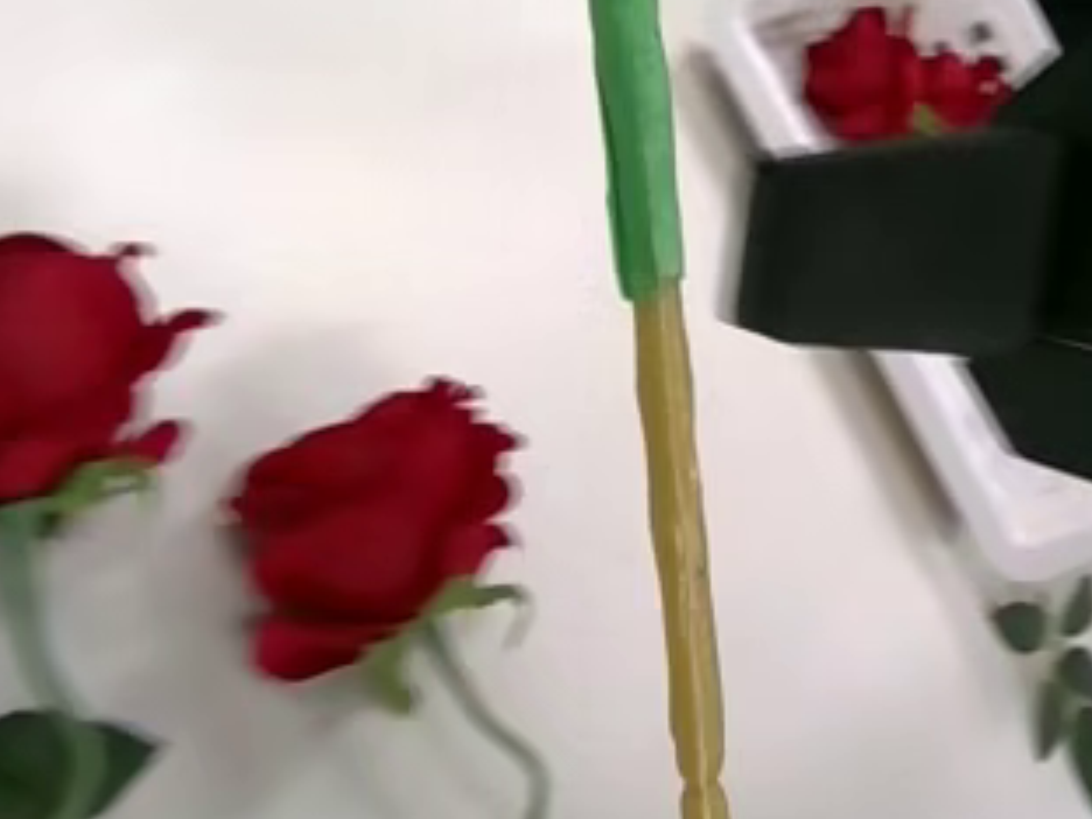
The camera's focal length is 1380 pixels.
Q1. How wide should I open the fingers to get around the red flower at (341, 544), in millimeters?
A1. 76 millimeters.

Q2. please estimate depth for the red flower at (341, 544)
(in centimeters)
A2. 36.9 centimeters.

